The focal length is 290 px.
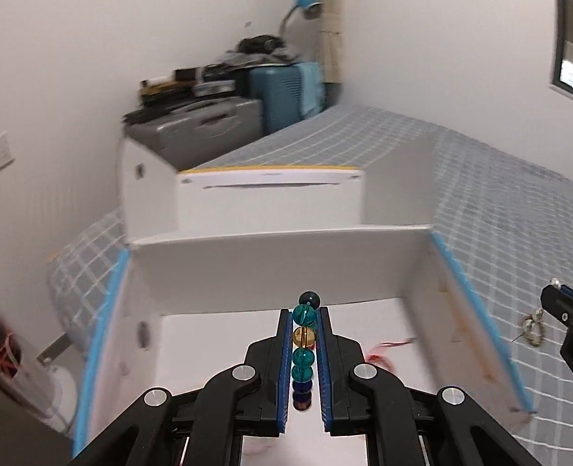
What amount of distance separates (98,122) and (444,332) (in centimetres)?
101.5

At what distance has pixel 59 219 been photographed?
71.4 centimetres

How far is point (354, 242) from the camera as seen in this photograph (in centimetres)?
29.0

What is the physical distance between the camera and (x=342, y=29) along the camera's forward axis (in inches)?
42.26

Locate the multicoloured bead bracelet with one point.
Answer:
(305, 340)

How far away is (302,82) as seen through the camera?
1.059m

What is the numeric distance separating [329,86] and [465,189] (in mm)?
899

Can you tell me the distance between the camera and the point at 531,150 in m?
0.837

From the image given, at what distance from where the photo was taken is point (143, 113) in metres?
0.736

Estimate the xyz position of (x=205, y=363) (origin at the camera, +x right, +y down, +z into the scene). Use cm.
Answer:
(-9.2, 14.3, 28.5)

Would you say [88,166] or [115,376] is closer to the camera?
[115,376]

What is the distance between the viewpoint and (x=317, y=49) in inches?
43.61

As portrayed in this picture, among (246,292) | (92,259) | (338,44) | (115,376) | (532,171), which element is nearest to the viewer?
(115,376)

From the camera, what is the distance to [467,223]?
0.560 metres

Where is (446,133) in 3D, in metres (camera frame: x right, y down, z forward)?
(0.657, -0.425, 0.997)

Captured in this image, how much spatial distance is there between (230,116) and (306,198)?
52.7cm

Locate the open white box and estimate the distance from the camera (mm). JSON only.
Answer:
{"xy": [277, 261], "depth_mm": 295}

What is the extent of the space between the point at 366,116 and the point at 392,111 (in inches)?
6.63

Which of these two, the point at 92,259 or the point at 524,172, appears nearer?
the point at 92,259
